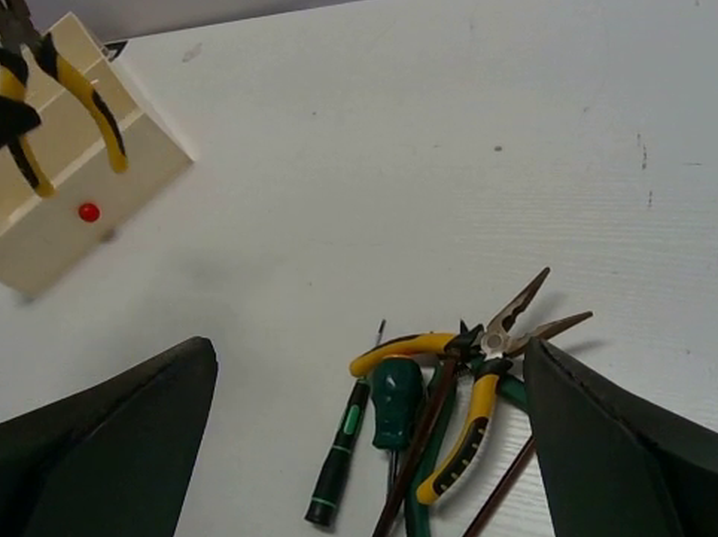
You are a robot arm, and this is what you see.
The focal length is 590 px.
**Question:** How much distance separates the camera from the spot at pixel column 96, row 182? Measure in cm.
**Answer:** 59.3 cm

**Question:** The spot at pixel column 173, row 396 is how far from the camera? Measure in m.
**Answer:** 0.124 m

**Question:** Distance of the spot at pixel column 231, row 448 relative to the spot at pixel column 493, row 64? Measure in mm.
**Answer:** 391 mm

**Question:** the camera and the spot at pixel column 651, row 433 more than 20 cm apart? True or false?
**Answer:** False

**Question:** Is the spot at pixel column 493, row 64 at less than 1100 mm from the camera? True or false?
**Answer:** True

